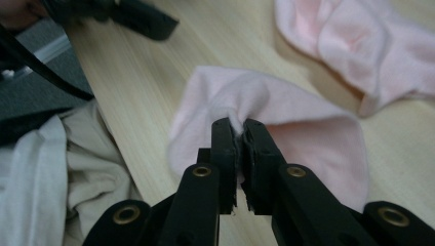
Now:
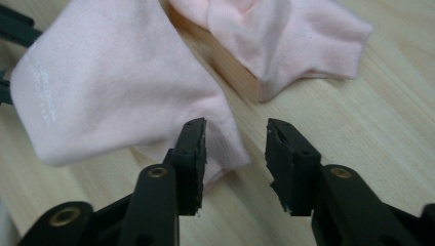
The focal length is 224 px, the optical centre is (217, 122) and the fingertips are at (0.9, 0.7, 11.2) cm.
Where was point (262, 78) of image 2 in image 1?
[372, 95]
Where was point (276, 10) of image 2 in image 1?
[384, 41]
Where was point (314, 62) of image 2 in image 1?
[415, 84]
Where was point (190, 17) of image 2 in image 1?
[299, 47]
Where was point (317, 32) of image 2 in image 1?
[418, 59]
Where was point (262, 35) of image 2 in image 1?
[374, 59]
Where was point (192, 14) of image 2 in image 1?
[300, 45]
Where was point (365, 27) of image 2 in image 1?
out of view
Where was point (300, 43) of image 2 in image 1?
[401, 68]
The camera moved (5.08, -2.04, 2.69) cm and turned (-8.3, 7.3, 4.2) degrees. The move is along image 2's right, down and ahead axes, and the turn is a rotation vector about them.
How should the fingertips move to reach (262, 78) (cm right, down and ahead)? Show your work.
Match in image 1: (372, 95)
Lens distortion: small
With the camera's turn undone = (372, 95) rotated by (8.3, -7.3, -4.2) degrees = (334, 55)
Shift in x = 334 - 262 = 72 px
Pixels from centre = 334 - 217 = 117 px
Depth = (focal length * move right - pixels from centre * move ahead) / shift = (224 * 5.08 - 117 * 2.69) / 72 = (1137.92 - 314.73) / 72 = 823.19 / 72 = 11.4 cm
Right of the camera = (x - centre x) * depth / focal length = (262 - 217) * 11.4 / 224 = 2.3 cm
Down from the camera = (y - centre y) * depth / focal length = (78 - 122) * 11.4 / 224 = -2.2 cm
Offset = (right, down, depth) - fingertips = (2.3, -2.2, 11.4) - (0.9, 0.7, 11.2) = (1.4, -2.9, 0.2) cm
If I closed now, would that point be between the fingertips? no
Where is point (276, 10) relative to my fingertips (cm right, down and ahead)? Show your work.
Match in image 1: (384, 41)
Lens distortion: small
With the camera's turn undone = (384, 41) rotated by (8.3, -7.3, -4.2) degrees = (345, -1)
Shift in x = 345 - 276 = 69 px
Pixels from centre = 345 - 217 = 128 px
Depth = (focal length * move right - pixels from centre * move ahead) / shift = (224 * 5.08 - 128 * 2.69) / 69 = (1137.92 - 344.32) / 69 = 793.6 / 69 = 11.5 cm
Right of the camera = (x - centre x) * depth / focal length = (276 - 217) * 11.5 / 224 = 3.0 cm
Down from the camera = (y - centre y) * depth / focal length = (10 - 122) * 11.5 / 224 = -5.8 cm
Offset = (right, down, depth) - fingertips = (3.0, -5.8, 11.5) - (0.9, 0.7, 11.2) = (2.1, -6.5, 0.3) cm
If I closed now, would that point be between the fingertips? no
